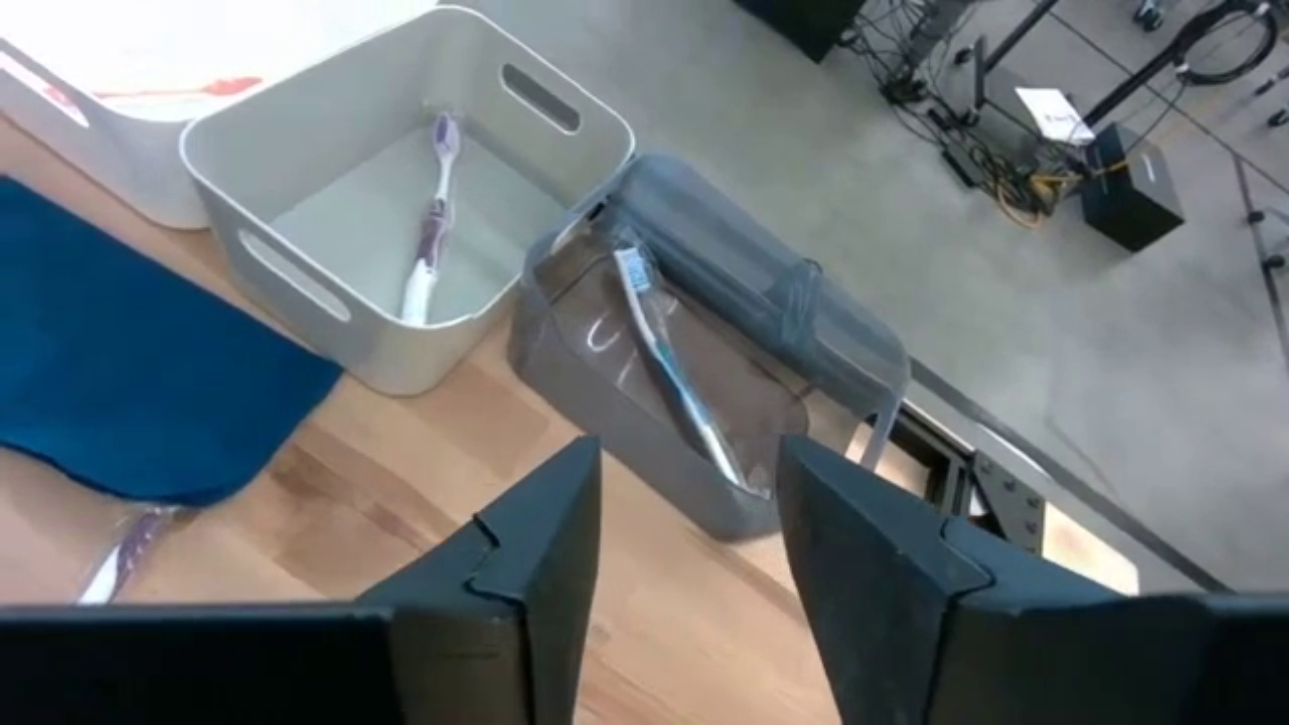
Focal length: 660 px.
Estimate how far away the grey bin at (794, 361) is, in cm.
39.2
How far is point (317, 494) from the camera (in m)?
0.291
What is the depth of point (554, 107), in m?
0.392
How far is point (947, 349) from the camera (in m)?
2.007
